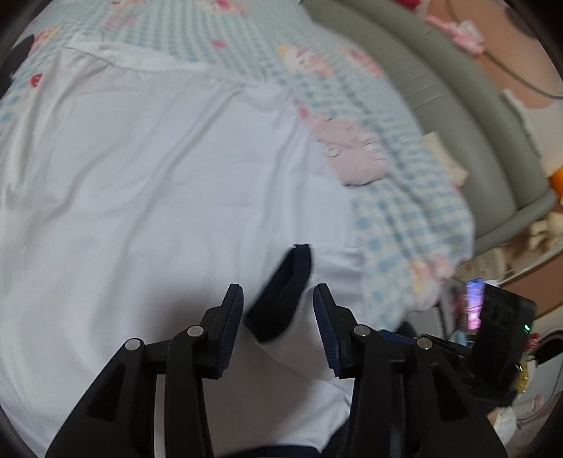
**Figure out whether the spot at column 250, row 197 or the spot at column 409, row 298 is nearer the camera. Reply in plain English.**
Pretty sure it's the spot at column 250, row 197.

**Work out how much farther the spot at column 301, row 199 lies from the camera than the spot at column 104, row 159 does. Reply in plain English.**
Something like 79 mm.

**Quick one: depth of the spot at column 156, row 290? Reply in plain English.**
It's about 118 mm away.

**Estimate the real-world distance between the spot at column 409, row 298 and the spot at column 250, row 197. Reply in plain English.**
Around 272 mm.

**What's the 3D distance the spot at column 238, row 114 to the spot at column 386, row 158? Reply in plain English.**
267 mm or so.

**Tell me whether the spot at column 238, row 114 is closer to the camera than the spot at column 386, row 158. (yes/no)**
yes

**How far is it from the spot at column 156, row 290 over to the spot at column 301, row 199? Reply in plain English.**
About 147 mm apart.

